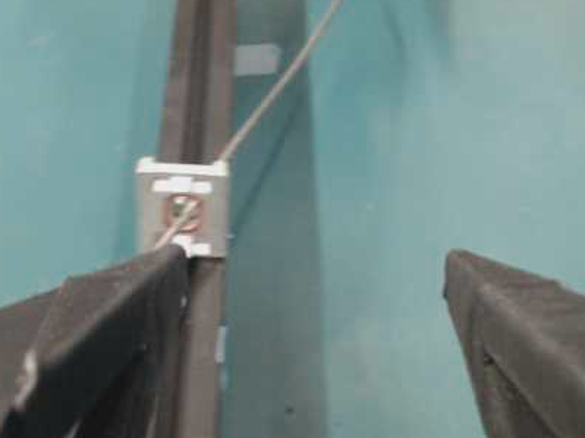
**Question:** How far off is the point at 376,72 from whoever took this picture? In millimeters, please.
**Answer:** Around 348 mm.

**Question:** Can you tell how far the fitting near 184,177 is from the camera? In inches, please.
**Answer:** Estimated at 8.2 in.

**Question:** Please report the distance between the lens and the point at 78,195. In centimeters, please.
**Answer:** I'd estimate 29.0 cm.

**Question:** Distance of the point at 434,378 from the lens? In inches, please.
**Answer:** Maybe 10.0 in.

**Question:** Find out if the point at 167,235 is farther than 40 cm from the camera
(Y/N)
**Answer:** N.

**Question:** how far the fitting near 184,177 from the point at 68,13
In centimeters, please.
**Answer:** Close to 17.2 cm.

